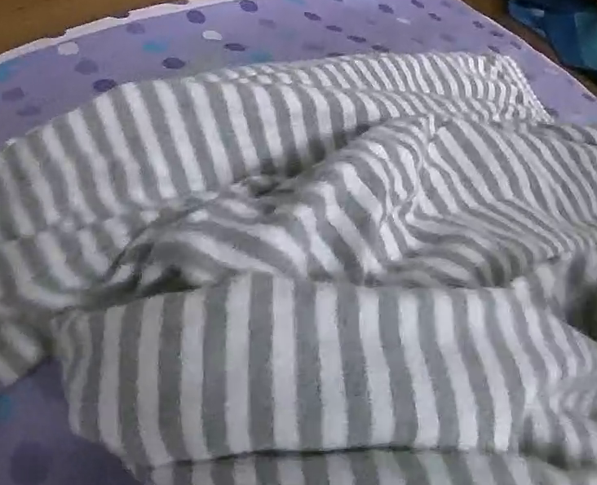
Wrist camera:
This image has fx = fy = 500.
Question: Not the pixel distance, the real one: how far is the spot at pixel (330, 39) from the spot at pixel (88, 343)? Roughly is fine. Answer in a sentence.
Answer: My estimate is 27 cm.

Question: Not the pixel distance, the real one: how far is the spot at pixel (367, 50) from the spot at pixel (117, 23)? Roughly is fine. Answer in a sentence.
Answer: My estimate is 16 cm.

Question: Not the pixel distance, the real one: how far is the spot at pixel (180, 359) from the spot at pixel (126, 409)? Roughly is fine. Answer in a sentence.
Answer: My estimate is 2 cm.

